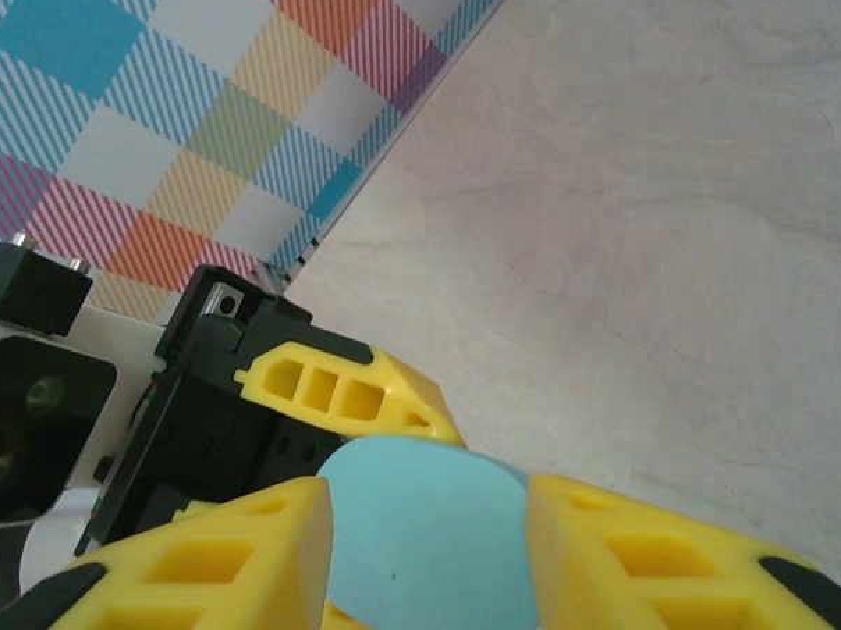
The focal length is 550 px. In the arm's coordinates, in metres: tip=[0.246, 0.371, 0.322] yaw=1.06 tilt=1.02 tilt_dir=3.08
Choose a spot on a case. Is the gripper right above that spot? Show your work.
Case: pixel (422, 526)
Spot straight below the gripper: (487, 508)
Gap right in the picture: about -0.015 m
Gap up in the picture: about -0.002 m
Picture right, in the arm's axes = (cos(yaw), sin(yaw)) = (cos(1.06), sin(1.06)) = (0.489, 0.872)
Picture up, in the arm's axes = (-sin(yaw), cos(yaw)) = (-0.872, 0.489)
Move = gap right * picture right + gap up * picture up = -0.015 * (0.489, 0.872) + (-0.002) * (-0.872, 0.489) = (-0.006, -0.014) m
New position = tip + move = (0.246, 0.371) + (-0.006, -0.014) = (0.240, 0.357) m
Distance to move = sqrt((-0.006)^2 + (-0.014)^2) = 0.015 m
Lined up (within 0.02 m)? 0.015 < 0.02, so yes
